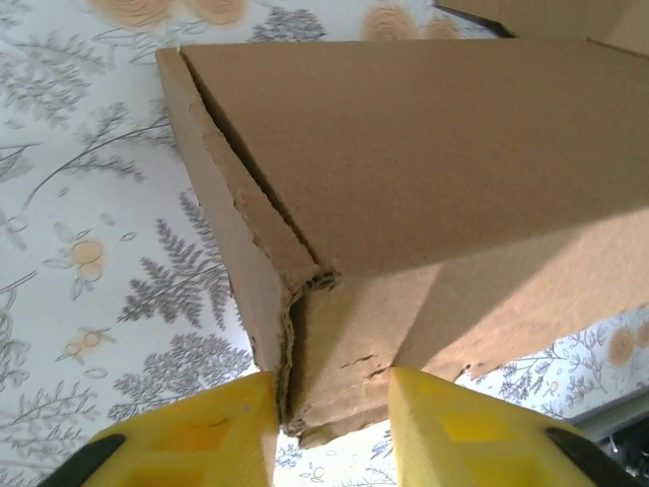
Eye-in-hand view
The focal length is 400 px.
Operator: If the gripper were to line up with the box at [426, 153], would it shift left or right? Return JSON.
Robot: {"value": "right"}
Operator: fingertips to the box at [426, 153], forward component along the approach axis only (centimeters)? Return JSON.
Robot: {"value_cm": 3.7}
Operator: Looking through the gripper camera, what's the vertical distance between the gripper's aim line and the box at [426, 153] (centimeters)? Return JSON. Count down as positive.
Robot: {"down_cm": -4.7}
